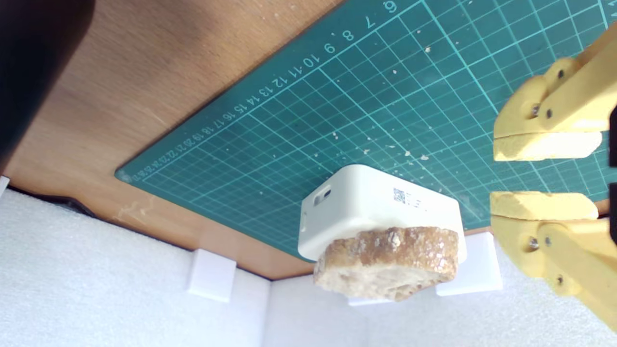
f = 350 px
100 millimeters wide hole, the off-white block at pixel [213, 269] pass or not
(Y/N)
Y

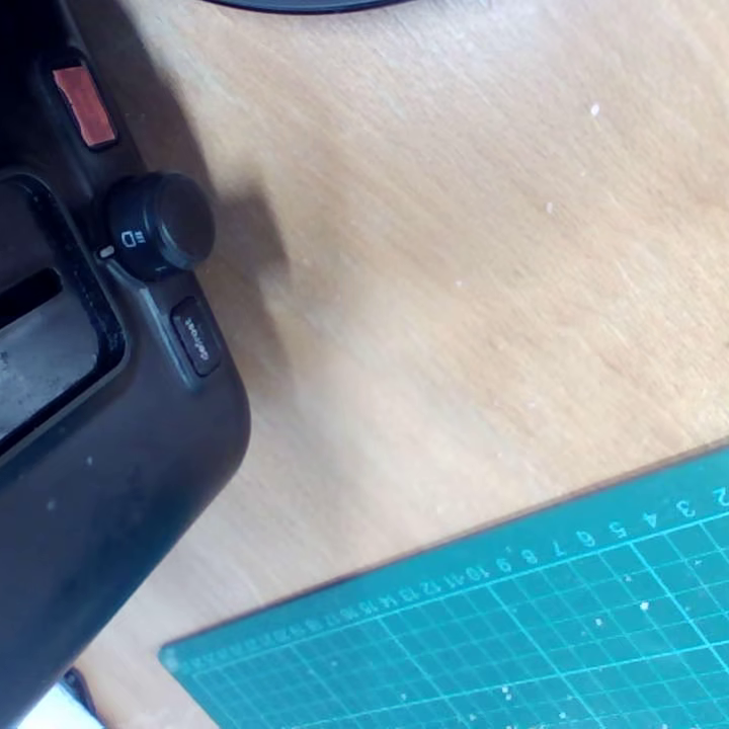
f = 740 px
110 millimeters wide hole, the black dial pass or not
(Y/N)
Y

